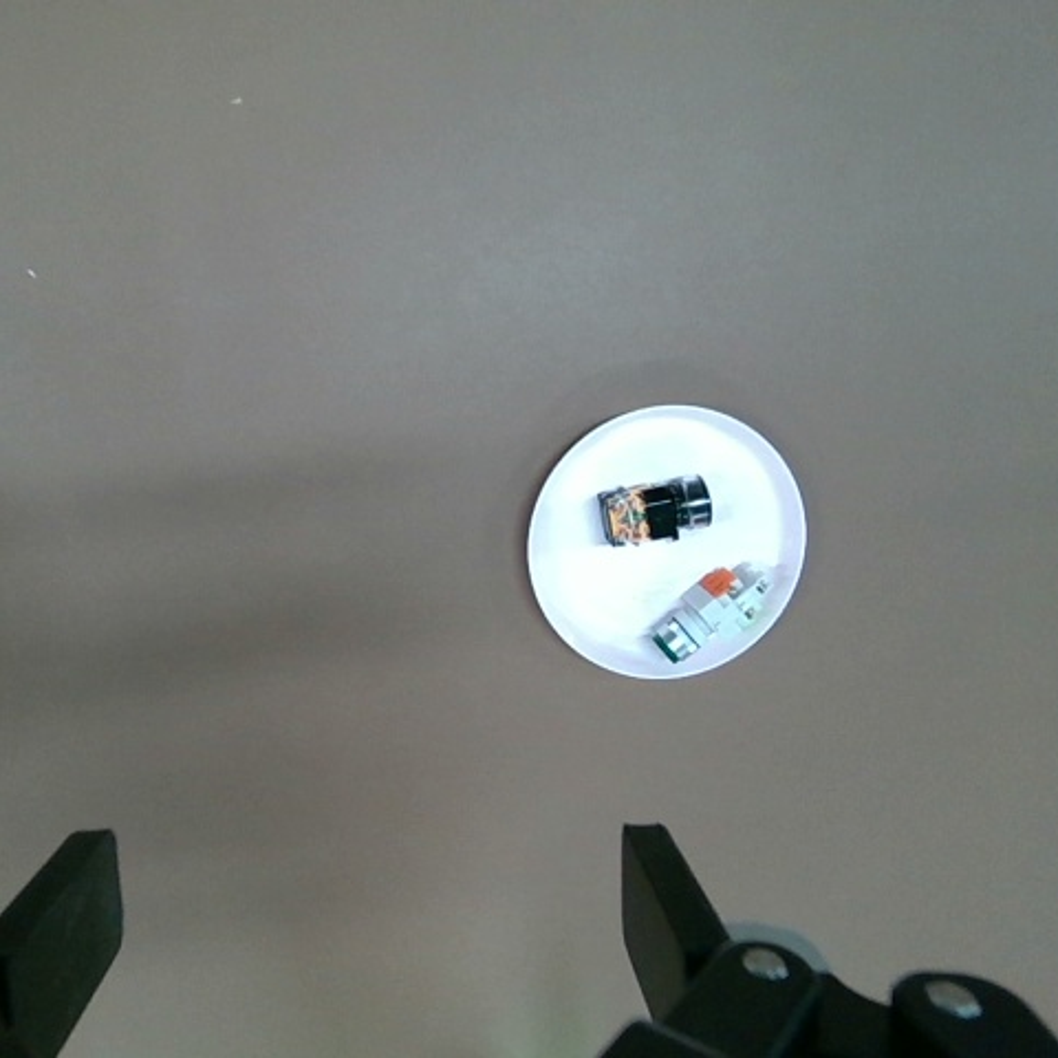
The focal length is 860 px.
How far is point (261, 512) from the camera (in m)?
0.567
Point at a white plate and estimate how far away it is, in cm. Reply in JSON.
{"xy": [605, 596], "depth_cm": 57.8}
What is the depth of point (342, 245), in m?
0.533
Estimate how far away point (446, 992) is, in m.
0.643
